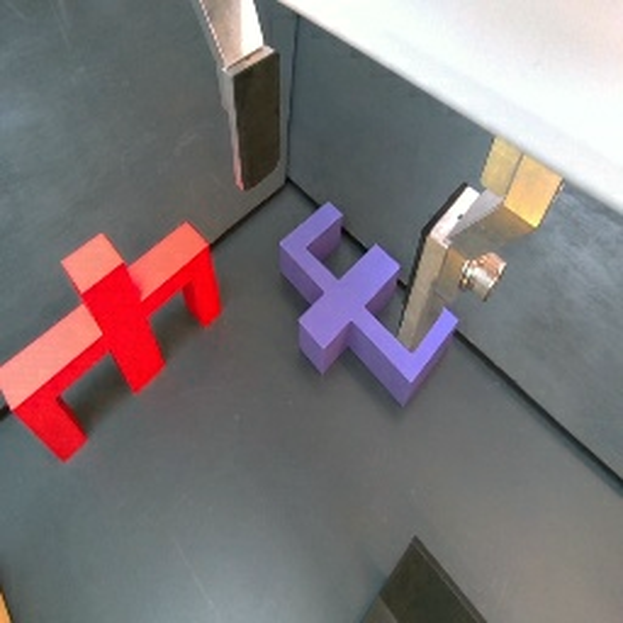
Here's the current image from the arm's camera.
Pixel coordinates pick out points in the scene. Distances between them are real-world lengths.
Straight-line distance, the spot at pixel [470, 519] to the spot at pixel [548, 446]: 9 cm.
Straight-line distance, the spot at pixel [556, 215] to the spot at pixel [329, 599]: 28 cm.
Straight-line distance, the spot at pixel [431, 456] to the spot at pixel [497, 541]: 6 cm.
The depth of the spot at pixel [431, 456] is 30 cm.
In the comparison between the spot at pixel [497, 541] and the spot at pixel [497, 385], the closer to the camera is the spot at pixel [497, 541].
